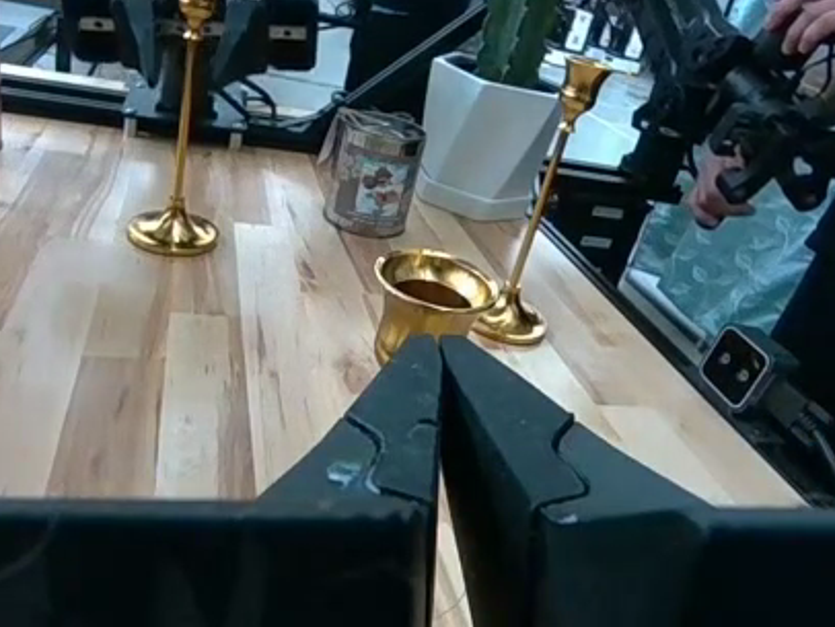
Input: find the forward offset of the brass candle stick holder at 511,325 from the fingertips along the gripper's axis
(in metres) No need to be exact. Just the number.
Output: 0.35
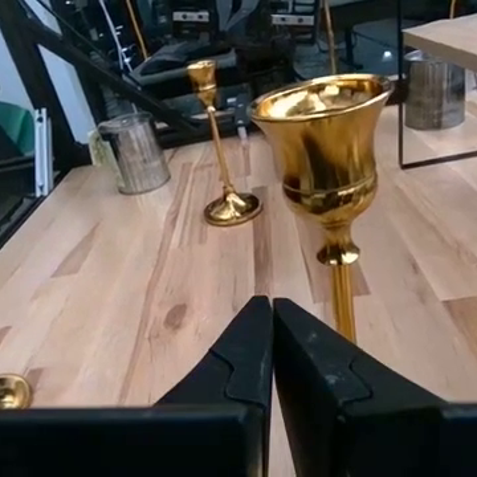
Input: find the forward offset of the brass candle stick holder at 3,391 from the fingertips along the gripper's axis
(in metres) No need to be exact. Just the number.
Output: 0.15
